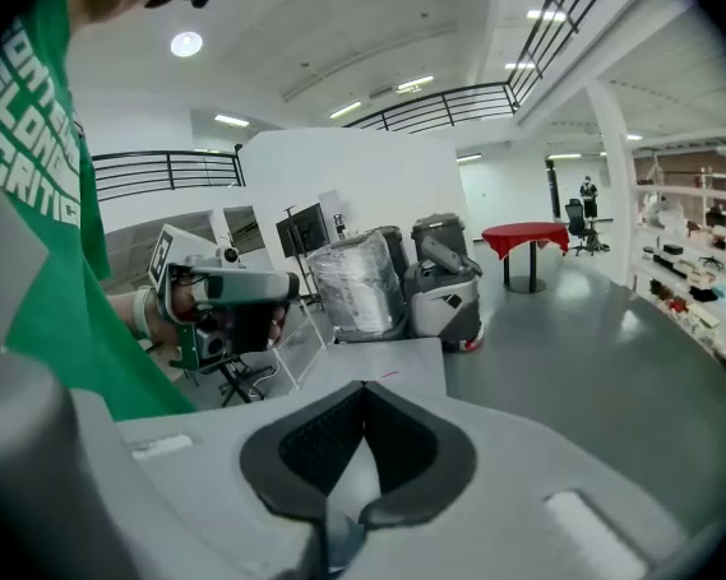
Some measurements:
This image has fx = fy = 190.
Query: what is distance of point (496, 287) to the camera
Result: 227.7 centimetres
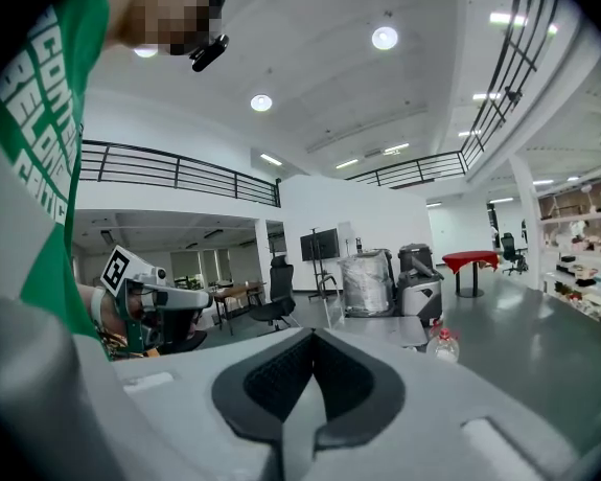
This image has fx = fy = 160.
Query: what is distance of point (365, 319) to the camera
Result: 187.4 centimetres
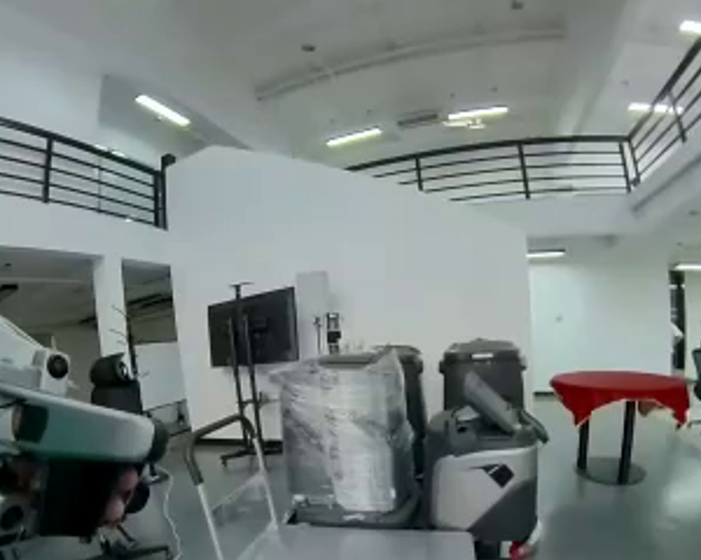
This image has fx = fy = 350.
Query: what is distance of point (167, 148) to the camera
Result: 633.7 centimetres
